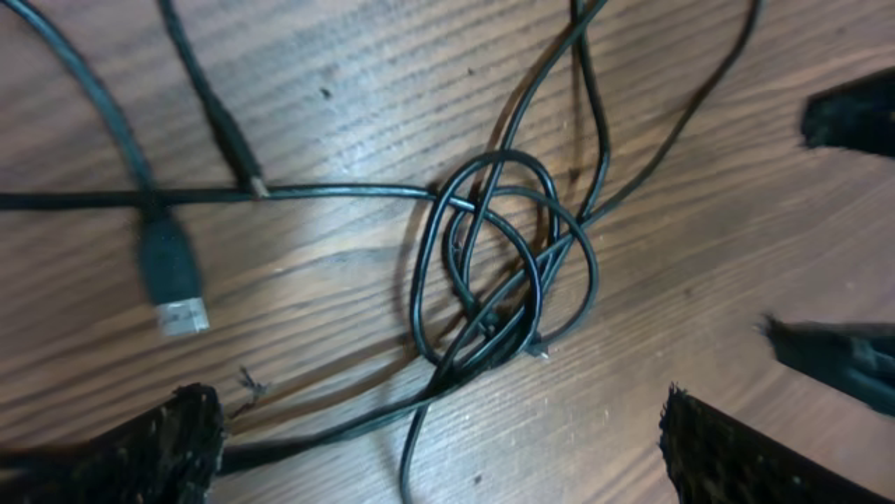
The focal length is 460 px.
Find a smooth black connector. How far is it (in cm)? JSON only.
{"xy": [169, 268], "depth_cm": 14.9}
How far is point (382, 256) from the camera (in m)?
0.18
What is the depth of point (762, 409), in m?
0.28
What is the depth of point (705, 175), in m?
0.24
